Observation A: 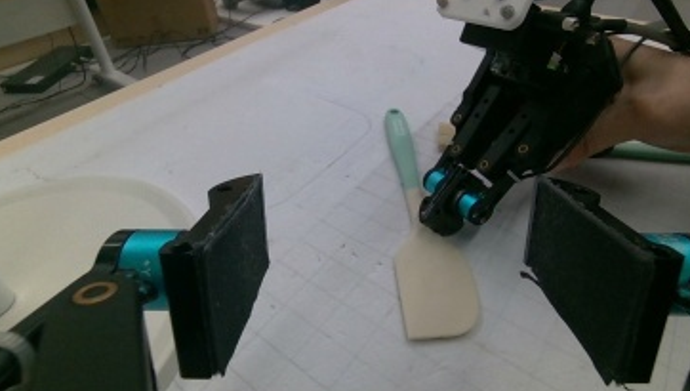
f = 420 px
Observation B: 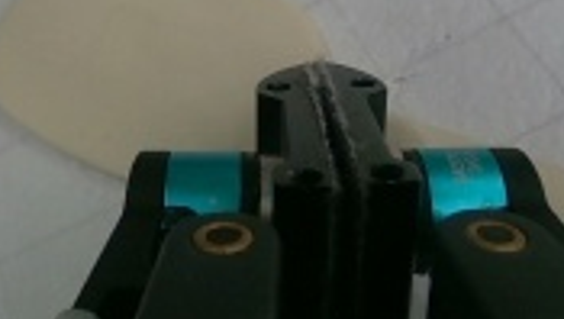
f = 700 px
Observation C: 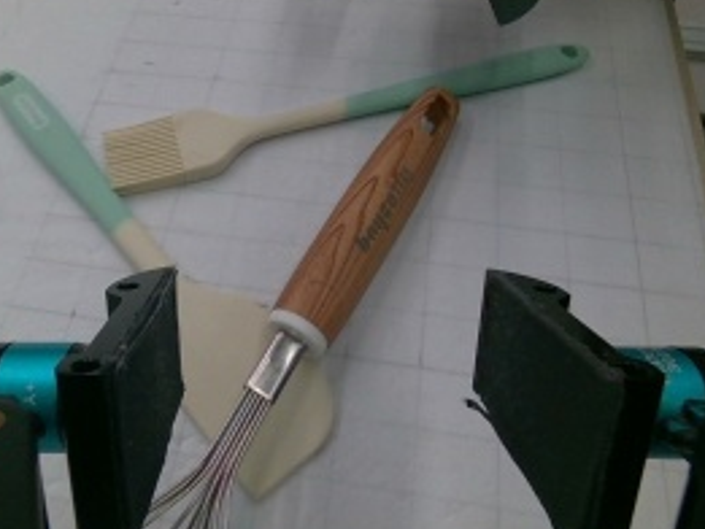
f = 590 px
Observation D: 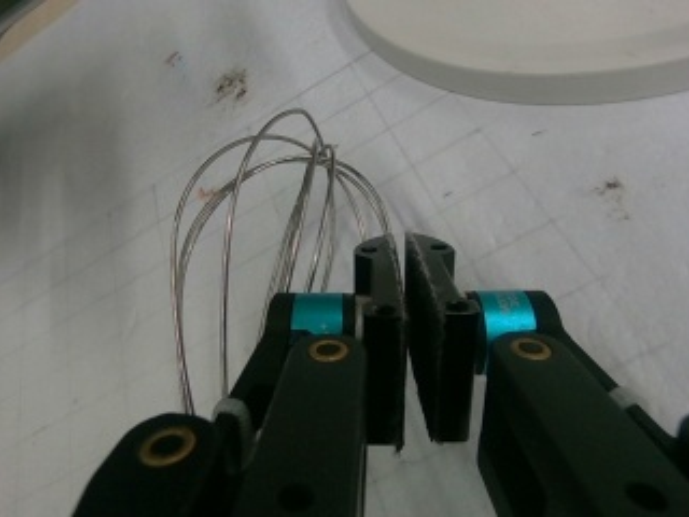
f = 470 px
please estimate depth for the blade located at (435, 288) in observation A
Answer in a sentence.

That's 8.8 inches.

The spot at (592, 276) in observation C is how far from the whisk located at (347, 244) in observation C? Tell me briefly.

roughly 3.5 inches

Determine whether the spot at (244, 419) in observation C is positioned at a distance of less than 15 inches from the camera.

yes

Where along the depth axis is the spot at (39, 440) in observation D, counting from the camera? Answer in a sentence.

I'd say 6.4 inches.

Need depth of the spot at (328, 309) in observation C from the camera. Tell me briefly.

Around 6.9 inches.

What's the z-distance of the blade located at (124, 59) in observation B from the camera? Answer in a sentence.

The blade located at (124, 59) in observation B sits about 4.9 inches away.

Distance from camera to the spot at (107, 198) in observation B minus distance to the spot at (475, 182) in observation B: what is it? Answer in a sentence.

The spot at (107, 198) in observation B sits 1.6 inches further back.

